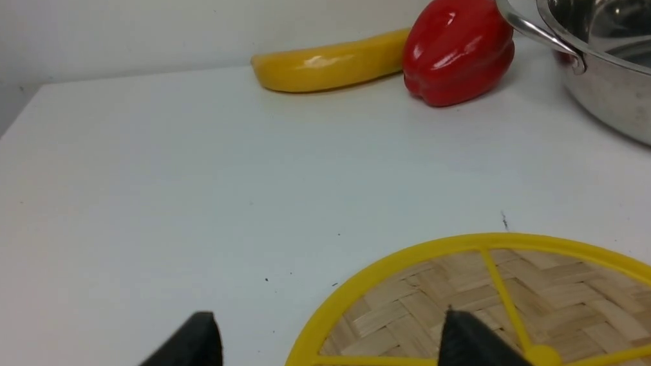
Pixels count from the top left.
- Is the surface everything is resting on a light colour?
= Yes, the surface is white.
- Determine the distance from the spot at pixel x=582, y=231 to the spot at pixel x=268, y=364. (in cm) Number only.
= 18.8
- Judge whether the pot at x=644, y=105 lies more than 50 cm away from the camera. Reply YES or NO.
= NO
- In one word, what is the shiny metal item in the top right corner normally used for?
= Cooking
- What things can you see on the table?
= There is a long yellow object, a shiny red ribbed object, a metal pot and a round woven item with a yellow rim.
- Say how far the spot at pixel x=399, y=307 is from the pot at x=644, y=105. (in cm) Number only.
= 19.6
